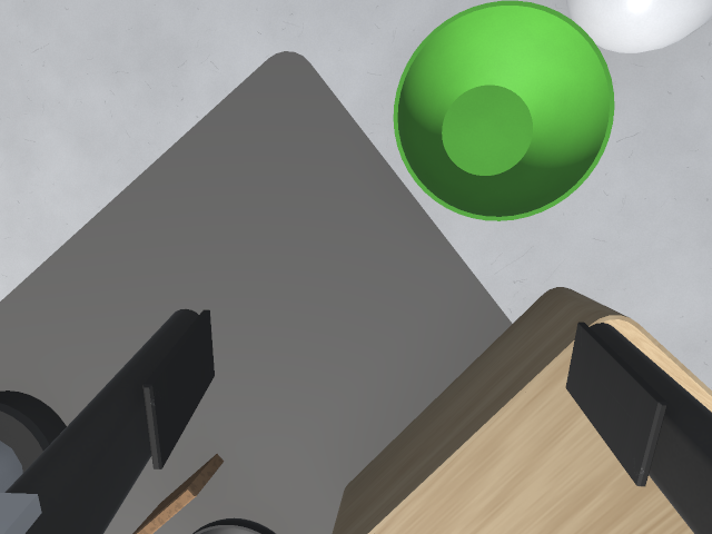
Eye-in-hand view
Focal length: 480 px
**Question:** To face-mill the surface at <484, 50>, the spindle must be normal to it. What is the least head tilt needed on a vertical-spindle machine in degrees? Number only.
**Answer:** 58

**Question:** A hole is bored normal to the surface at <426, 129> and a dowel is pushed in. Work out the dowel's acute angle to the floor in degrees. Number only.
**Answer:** 37

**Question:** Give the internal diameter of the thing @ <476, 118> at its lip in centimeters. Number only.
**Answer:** 9

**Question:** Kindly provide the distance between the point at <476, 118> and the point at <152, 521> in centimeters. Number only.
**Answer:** 28

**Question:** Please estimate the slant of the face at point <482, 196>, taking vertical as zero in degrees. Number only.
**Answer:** 33

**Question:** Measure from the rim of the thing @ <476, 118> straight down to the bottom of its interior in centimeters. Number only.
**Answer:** 4

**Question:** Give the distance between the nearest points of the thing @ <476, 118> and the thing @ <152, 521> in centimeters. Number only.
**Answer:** 20

